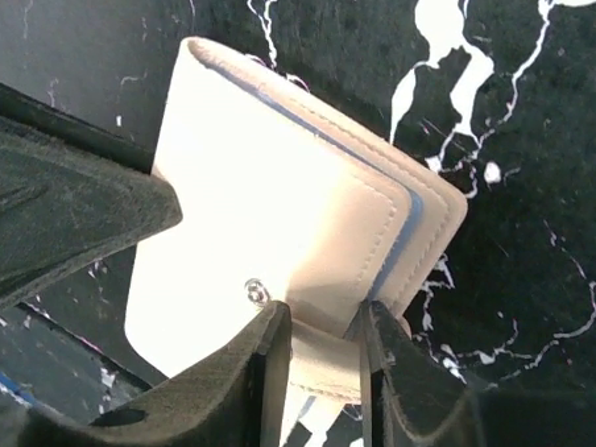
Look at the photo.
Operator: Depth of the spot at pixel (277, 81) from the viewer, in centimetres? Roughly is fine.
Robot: The camera is 15 centimetres from the spot at pixel (277, 81).
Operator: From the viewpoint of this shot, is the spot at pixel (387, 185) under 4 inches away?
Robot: No
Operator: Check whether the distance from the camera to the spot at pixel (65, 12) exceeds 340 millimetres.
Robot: No
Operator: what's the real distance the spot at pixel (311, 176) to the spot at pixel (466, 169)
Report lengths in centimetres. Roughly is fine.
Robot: The distance is about 4 centimetres.
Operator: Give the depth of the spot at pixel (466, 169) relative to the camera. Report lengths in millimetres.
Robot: 131 millimetres or so.
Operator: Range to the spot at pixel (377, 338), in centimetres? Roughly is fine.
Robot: Looks like 11 centimetres.
